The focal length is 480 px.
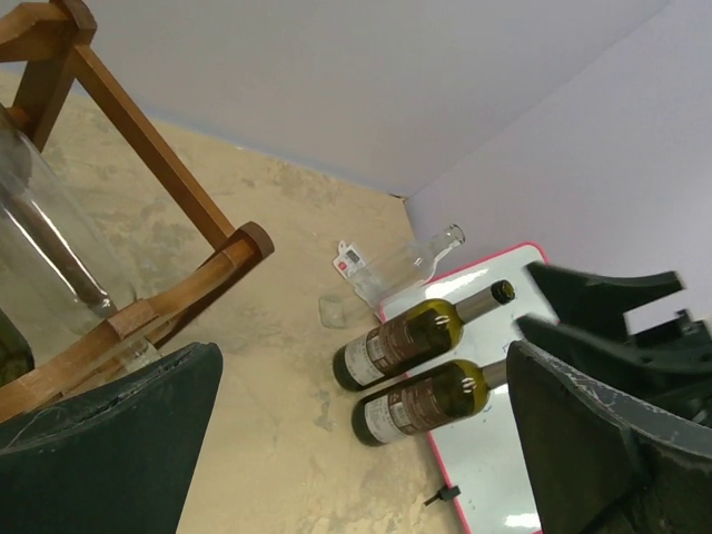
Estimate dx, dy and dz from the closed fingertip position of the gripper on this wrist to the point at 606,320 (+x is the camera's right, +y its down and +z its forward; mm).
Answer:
(208, 19, 238)

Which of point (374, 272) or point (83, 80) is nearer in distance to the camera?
point (83, 80)

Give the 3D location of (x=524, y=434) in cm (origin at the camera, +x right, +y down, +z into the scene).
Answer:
(4.7, 4.6, 12.8)

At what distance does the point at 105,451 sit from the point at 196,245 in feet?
1.935

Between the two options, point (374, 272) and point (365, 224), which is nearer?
point (374, 272)

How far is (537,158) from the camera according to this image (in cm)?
89.2

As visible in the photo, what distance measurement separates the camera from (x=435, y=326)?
58.7cm

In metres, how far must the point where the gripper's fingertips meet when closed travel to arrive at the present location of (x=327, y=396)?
0.554

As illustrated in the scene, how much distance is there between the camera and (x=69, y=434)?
81mm

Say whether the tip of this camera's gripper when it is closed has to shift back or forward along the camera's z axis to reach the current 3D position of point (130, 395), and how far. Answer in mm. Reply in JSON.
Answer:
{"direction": "back", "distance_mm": 48}

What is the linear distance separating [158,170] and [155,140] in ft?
0.072

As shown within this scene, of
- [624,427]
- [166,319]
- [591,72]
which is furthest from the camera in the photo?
[591,72]

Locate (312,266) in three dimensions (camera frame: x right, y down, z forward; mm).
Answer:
(-70, -1, 779)

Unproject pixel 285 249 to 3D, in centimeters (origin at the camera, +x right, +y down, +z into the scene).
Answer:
(-10.9, -2.7, 75.9)

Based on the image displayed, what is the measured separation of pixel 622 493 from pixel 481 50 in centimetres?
78.9

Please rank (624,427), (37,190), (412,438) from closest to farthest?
(624,427) → (37,190) → (412,438)

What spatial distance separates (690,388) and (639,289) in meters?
0.112

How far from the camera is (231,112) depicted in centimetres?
74.3

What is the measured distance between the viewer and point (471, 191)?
993 millimetres

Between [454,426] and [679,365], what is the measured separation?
496mm

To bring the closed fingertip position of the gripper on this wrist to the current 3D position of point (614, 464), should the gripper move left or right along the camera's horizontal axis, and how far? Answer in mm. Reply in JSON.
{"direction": "right", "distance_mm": 42}

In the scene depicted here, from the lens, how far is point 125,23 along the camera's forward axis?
58.0 centimetres

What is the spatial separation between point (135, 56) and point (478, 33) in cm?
48.3

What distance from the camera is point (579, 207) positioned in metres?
0.825

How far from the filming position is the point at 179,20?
1.946 feet

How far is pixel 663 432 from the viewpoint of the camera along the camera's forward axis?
0.075 meters

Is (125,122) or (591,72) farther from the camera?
(591,72)
